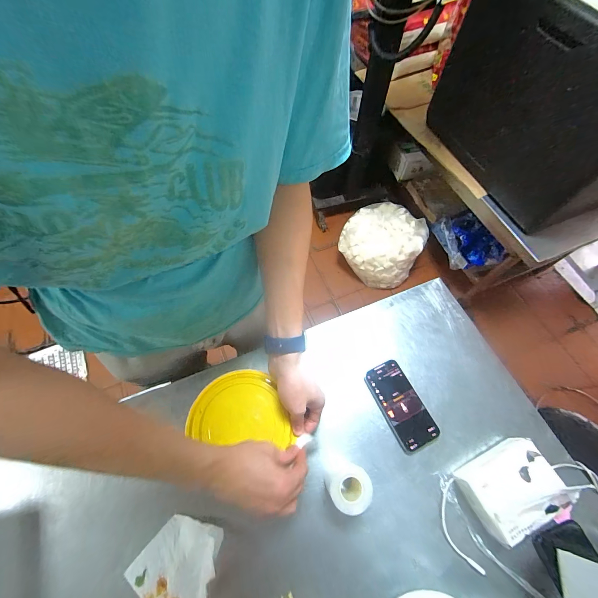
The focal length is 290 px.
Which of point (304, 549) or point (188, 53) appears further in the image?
point (304, 549)

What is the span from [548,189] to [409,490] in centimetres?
103.8

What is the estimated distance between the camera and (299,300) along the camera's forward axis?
1.292 feet

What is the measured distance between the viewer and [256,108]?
8.70 inches

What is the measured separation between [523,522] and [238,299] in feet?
1.639

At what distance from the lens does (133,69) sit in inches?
6.21

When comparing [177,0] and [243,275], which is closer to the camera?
[177,0]

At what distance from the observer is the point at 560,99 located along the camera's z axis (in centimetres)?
81.6

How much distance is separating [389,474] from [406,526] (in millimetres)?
70

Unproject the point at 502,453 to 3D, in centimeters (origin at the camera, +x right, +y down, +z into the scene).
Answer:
(31.3, 23.7, 44.1)

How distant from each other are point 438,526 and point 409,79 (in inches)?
71.59

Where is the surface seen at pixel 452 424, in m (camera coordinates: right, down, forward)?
(0.266, 0.216, 0.495)

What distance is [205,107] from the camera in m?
0.199

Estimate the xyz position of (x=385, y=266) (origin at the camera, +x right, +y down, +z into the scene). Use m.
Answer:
(0.421, -0.159, 1.388)

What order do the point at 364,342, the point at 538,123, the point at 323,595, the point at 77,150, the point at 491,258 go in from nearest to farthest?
the point at 77,150 < the point at 323,595 < the point at 364,342 < the point at 538,123 < the point at 491,258

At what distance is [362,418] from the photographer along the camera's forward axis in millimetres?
497

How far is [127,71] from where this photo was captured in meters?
0.157

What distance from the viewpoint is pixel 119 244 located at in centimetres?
24.7

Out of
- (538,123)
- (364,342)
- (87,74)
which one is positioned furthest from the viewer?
(538,123)

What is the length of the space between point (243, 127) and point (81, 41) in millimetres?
105

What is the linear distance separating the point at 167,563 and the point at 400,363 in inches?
18.71

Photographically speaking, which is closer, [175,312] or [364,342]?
[175,312]

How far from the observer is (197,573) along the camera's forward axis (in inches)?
15.84
